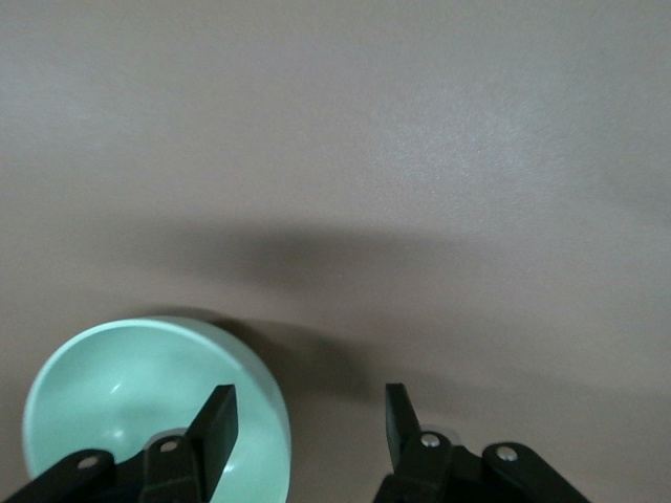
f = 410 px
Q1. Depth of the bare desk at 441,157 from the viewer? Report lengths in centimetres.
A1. 20.7

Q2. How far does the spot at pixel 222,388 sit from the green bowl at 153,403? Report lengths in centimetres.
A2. 11.7

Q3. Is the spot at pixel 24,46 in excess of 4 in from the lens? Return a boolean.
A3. True

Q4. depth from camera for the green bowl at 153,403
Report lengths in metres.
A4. 0.239

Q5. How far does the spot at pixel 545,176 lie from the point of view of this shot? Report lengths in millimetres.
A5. 202

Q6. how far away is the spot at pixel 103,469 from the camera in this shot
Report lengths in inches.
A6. 4.0

